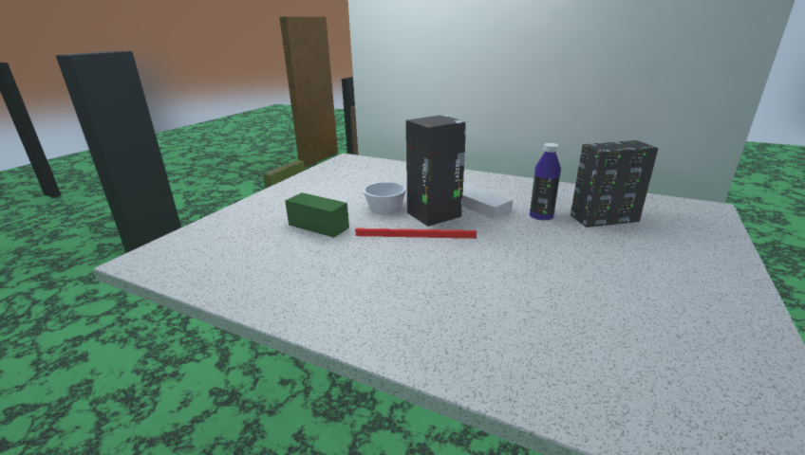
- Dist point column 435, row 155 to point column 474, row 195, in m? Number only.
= 0.201
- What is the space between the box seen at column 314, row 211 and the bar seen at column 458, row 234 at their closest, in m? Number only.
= 0.033
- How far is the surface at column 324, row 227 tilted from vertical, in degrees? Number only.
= 0
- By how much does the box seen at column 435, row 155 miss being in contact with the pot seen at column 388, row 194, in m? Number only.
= 0.011
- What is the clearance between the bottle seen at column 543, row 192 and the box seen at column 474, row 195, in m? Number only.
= 0.042
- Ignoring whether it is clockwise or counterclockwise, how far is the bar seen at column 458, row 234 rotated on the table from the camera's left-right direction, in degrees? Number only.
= 5
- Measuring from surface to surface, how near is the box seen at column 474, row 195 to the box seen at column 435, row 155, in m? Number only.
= 0.035
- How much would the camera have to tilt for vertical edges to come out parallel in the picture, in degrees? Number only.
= 26
